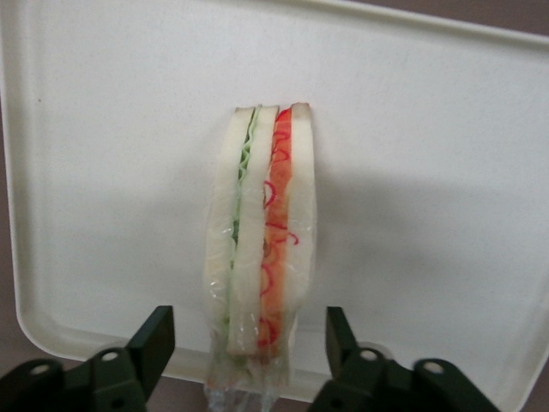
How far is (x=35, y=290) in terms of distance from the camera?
0.248 meters

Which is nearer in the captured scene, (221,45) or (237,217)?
(237,217)

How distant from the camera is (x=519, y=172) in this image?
0.667 ft

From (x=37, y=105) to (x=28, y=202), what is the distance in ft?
0.221

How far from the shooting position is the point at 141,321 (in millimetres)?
252

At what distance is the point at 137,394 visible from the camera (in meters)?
0.086

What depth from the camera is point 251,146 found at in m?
0.173

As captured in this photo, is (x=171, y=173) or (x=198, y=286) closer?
(x=171, y=173)

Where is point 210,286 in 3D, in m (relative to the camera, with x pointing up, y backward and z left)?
(-0.034, -0.148, 0.029)

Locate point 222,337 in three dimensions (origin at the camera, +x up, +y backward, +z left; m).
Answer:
(-0.057, -0.148, 0.024)

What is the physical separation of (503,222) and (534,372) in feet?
0.385

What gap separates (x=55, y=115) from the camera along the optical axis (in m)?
0.211

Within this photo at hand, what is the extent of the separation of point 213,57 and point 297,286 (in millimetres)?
141

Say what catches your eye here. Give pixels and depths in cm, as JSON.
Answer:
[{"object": "sandwich", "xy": [262, 233], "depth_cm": 15.0}, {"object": "tray", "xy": [429, 172], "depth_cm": 20.6}]

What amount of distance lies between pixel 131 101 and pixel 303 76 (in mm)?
107

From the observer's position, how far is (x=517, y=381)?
24.3 cm

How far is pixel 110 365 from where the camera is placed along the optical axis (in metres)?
0.105

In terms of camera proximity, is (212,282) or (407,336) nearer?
(212,282)
